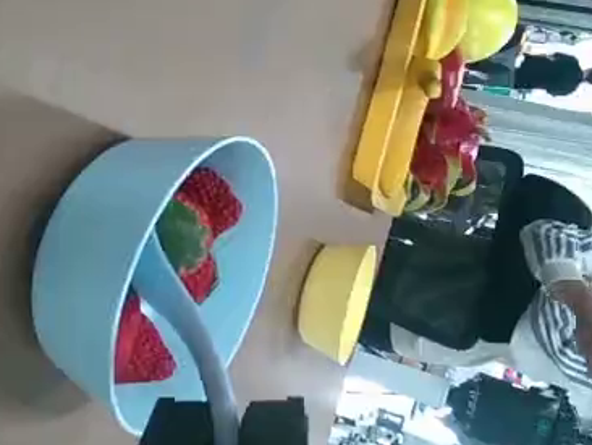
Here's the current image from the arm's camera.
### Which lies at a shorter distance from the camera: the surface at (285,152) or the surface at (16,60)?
Going with the surface at (16,60).

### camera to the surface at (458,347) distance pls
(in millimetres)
1597 mm.

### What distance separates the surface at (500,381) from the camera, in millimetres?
2380 mm, roughly.

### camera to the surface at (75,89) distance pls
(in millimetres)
It's roughly 214 mm from the lens.

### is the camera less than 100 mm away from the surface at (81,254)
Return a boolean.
False

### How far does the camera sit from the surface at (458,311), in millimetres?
Roughly 1600 mm.

